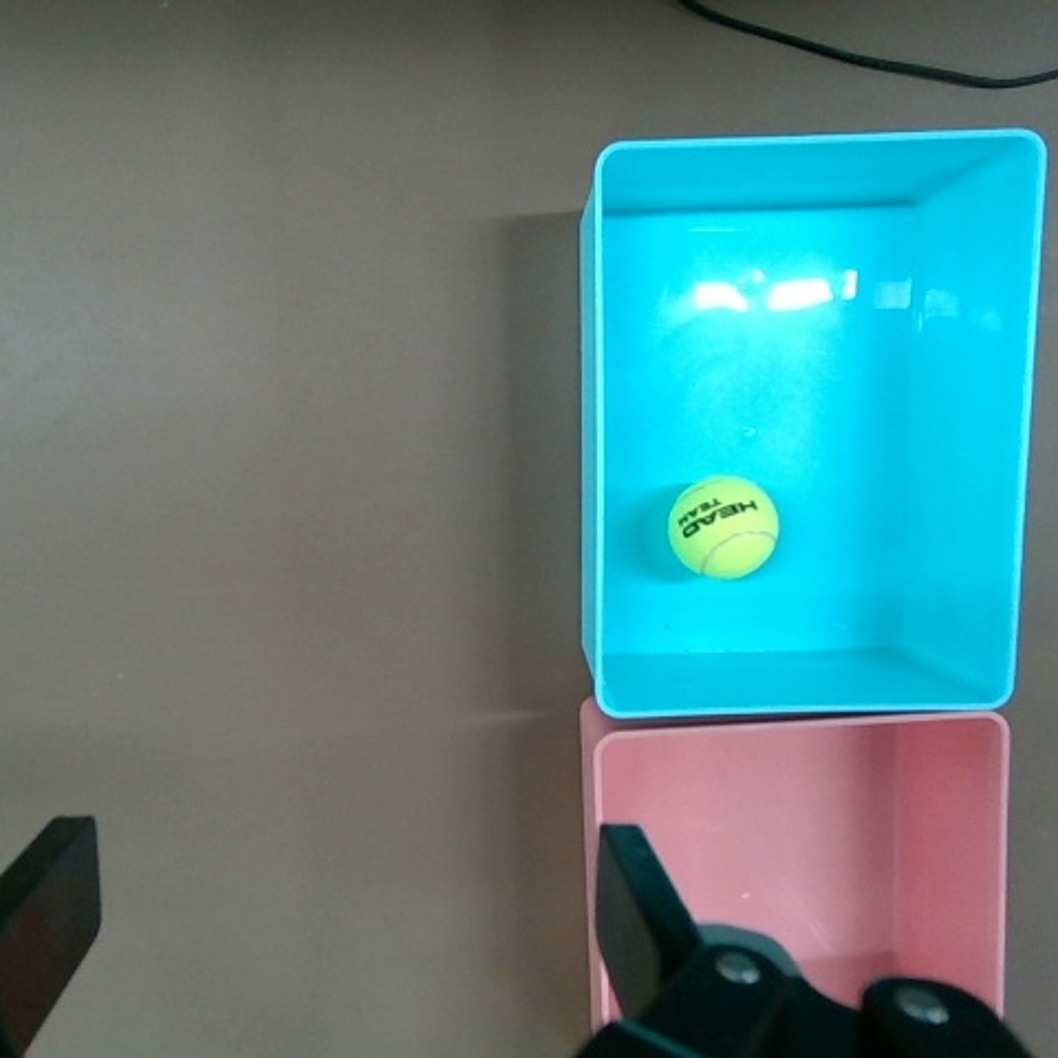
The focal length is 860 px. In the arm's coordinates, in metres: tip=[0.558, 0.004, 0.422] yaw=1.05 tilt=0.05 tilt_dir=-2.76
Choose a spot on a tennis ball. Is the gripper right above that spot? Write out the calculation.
Tennis ball: at (721, 516)
Where the gripper would land: (411, 565)
Error right in the picture ≈ 0.191 m
Error up in the picture ≈ 0.035 m
Picture right, in the arm's axes = (cos(yaw), sin(yaw)) = (cos(1.05), sin(1.05)) = (0.498, 0.867)
Picture up, in the arm's axes = (-sin(yaw), cos(yaw)) = (-0.867, 0.498)
Move = error right × picture right + error up × picture up = 0.191 × (0.498, 0.867) + 0.035 × (-0.867, 0.498) = (0.065, 0.183) m
Target = tip + move = (0.558, 0.004) + (0.065, 0.183) = (0.623, 0.187) m
Length of the move = √(0.065² + 0.183²) = 0.194 m
Lined up (within 0.02 m)? 0.194 ≥ 0.02, so no
